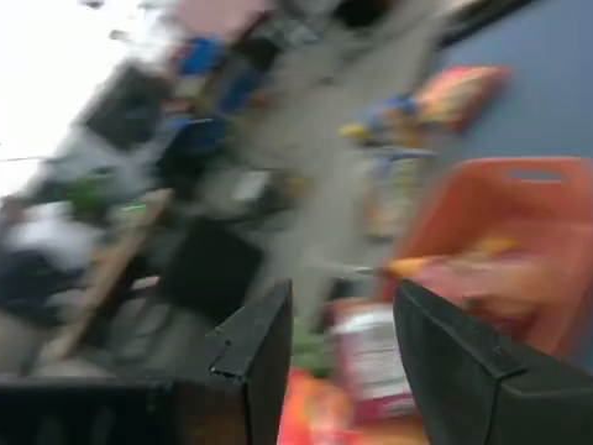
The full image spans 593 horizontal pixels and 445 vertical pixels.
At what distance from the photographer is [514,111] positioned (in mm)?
479

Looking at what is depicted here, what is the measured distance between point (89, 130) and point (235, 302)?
1.659 meters

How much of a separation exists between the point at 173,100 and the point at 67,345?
1926 mm

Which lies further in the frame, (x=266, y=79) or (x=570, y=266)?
(x=266, y=79)

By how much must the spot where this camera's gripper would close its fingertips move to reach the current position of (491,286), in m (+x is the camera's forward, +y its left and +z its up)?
(0.177, -0.129, -0.026)

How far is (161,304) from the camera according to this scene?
2.805 metres

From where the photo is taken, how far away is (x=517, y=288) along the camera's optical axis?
11.11 inches

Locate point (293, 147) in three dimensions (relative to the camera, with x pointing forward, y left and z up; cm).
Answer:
(379.9, 2.7, 70.7)

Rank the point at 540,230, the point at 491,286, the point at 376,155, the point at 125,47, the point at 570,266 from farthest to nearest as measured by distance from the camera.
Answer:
1. the point at 125,47
2. the point at 376,155
3. the point at 540,230
4. the point at 570,266
5. the point at 491,286

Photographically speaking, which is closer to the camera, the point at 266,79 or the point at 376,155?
the point at 376,155

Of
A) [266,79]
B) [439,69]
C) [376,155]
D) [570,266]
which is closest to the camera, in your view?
[570,266]

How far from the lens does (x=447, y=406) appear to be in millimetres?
73

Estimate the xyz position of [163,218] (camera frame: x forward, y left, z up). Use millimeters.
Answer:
(3037, 997, 33)

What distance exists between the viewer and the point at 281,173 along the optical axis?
361.0 cm

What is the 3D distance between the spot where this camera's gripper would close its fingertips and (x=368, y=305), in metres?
0.226

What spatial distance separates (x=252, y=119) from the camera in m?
4.410

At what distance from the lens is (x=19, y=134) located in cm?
337.9

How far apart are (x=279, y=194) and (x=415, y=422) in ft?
10.428

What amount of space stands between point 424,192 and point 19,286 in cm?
357.8

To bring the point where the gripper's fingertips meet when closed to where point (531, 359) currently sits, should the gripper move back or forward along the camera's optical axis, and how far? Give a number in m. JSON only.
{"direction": "back", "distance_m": 0.047}

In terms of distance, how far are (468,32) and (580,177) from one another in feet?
1.591

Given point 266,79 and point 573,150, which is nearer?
point 573,150

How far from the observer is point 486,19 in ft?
2.077

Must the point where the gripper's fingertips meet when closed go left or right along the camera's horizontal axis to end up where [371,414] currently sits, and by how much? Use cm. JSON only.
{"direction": "right", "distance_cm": 3.7}

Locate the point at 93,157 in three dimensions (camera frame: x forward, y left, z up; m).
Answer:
(3.185, 1.599, 0.511)

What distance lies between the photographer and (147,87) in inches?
122.51

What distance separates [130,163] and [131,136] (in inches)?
8.44
